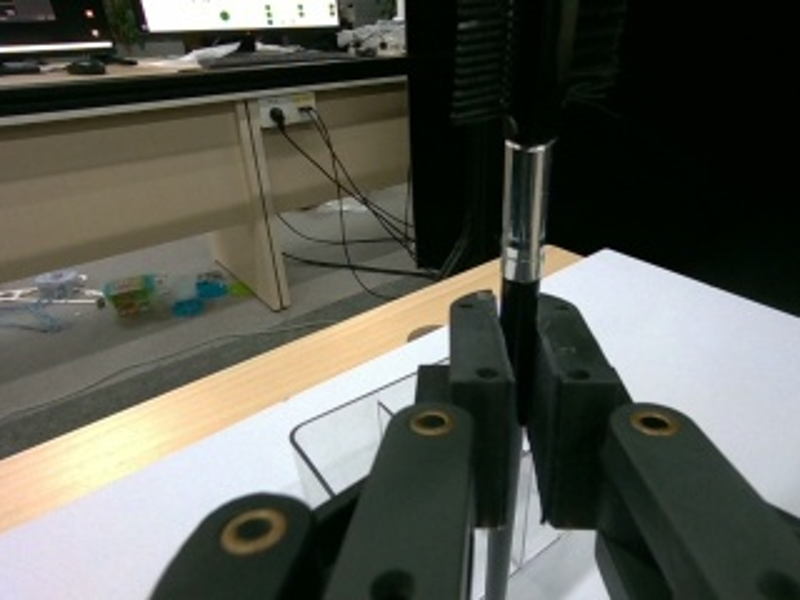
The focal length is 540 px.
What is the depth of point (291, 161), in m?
1.632
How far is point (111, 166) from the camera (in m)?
1.346
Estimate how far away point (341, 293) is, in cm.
192.7
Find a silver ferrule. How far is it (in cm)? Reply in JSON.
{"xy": [526, 193], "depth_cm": 8.6}
